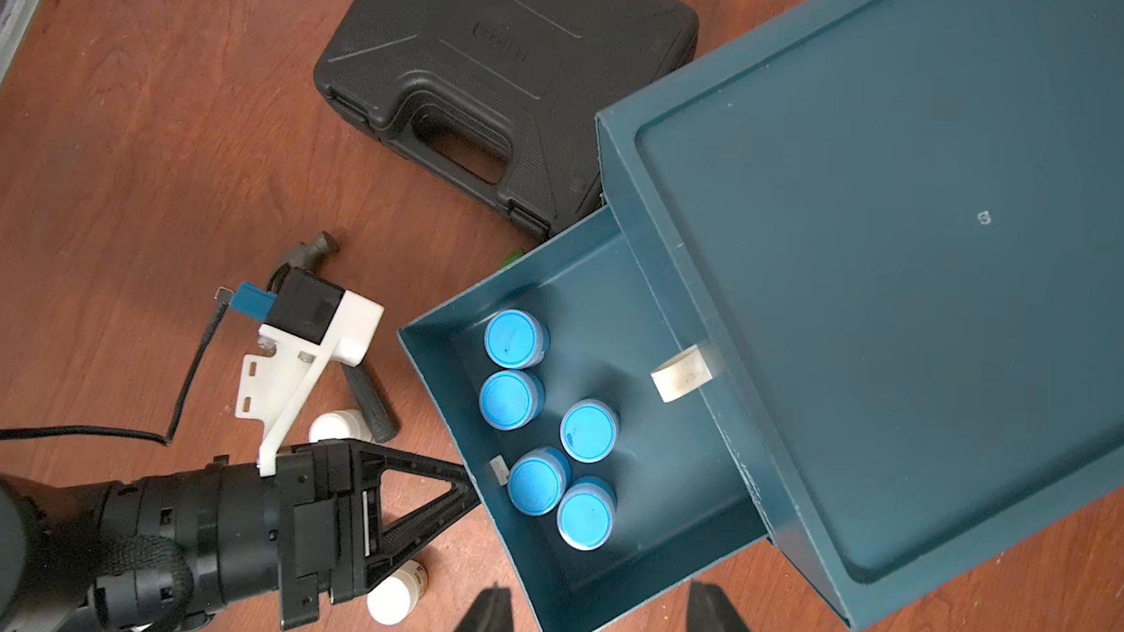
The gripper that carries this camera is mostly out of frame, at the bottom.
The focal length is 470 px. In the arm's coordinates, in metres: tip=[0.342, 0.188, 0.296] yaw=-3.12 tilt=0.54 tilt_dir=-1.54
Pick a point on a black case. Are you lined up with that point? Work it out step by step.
Black case: at (489, 40)
Where the gripper would land: (612, 460)
Error right in the image: about -0.088 m
Error up in the image: about 0.272 m
Image right, in the arm's axes = (cos(yaw), sin(yaw)) = (cos(-3.12), sin(-3.12)) = (-1.000, -0.022)
Image up, in the arm's axes = (-sin(yaw), cos(yaw)) = (0.022, -1.000)
Move = error right * image right + error up * image up = -0.088 * (-1.000, -0.022) + 0.272 * (0.022, -1.000) = (0.094, -0.270) m
New position = tip + move = (0.342, 0.188) + (0.094, -0.270) = (0.436, -0.082) m
Distance to move = sqrt(0.094^2 + (-0.270)^2) = 0.286 m
Lined up (within 0.02 m)? 0.286 >= 0.02, so no
